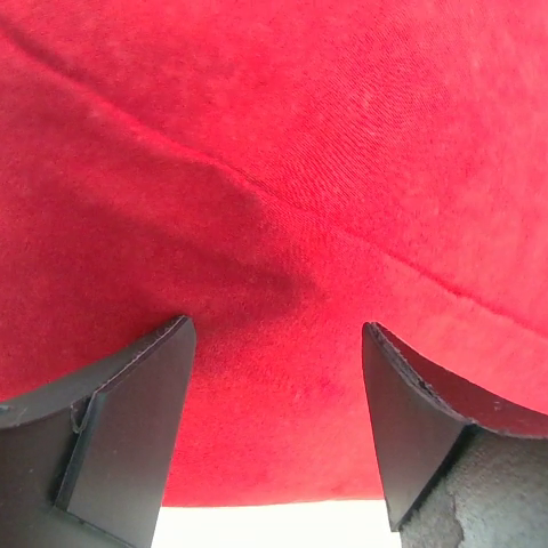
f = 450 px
Measure the gap from the fingertips to the red cloth at (285, 171).
[a] 233 mm
[b] 51 mm
[c] 110 mm
[b] 51 mm
